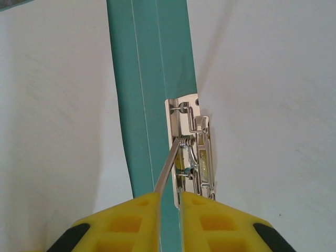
In terms of distance to the camera, which is greater: point (131, 38) or point (292, 163)? Point (131, 38).
What is the distance between the camera and the silver metal clip at (191, 149)? [m] 0.15 m.
Find the depth of point (302, 175). [m] 0.13 m.
